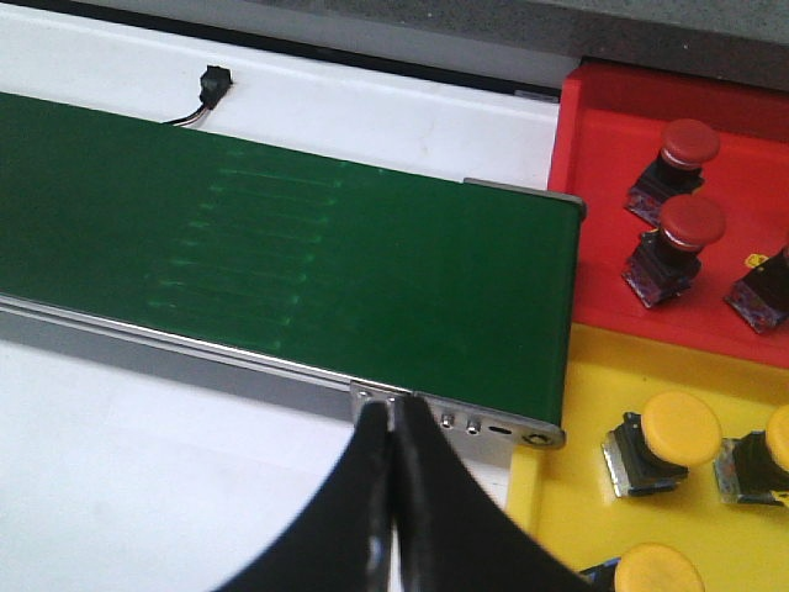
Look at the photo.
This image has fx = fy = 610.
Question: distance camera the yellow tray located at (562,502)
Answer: About 350 mm.

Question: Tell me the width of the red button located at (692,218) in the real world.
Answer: About 36 mm.

